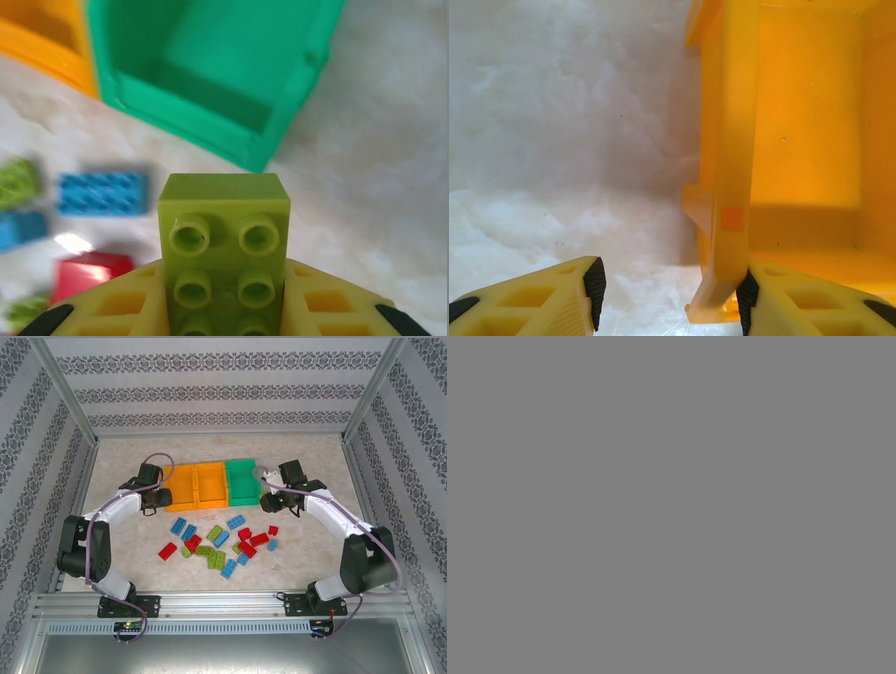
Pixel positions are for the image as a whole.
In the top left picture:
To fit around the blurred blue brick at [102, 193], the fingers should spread 1.2 inches.
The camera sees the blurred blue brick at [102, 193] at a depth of 7.6 inches.
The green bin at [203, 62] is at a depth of 8.1 inches.
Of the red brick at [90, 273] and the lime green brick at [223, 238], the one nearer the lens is the lime green brick.
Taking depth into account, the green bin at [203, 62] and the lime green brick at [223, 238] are 6.7 inches apart.
